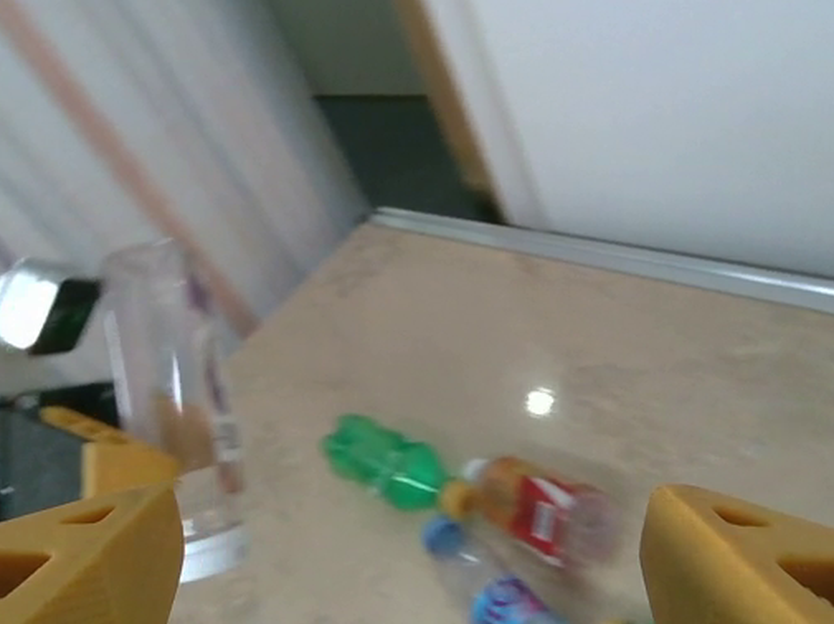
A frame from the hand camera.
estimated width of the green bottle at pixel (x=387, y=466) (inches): 2.1
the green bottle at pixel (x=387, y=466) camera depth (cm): 56.0
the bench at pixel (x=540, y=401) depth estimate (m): 0.621
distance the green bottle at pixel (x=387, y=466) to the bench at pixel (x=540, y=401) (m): 0.163
